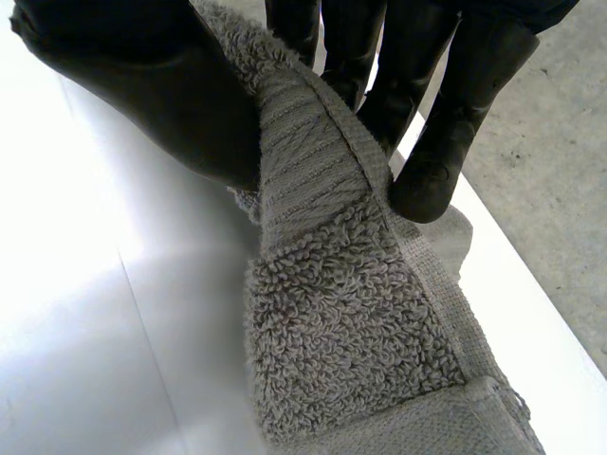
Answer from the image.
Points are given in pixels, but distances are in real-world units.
- the spot at <573, 227> → the spot at <496, 118> length: 18.9 cm
- the spot at <601, 107> → the spot at <574, 376> length: 34.0 cm
- the spot at <593, 306> → the spot at <543, 209> length: 14.4 cm
- estimated depth of the spot at <496, 118>: 55.6 cm
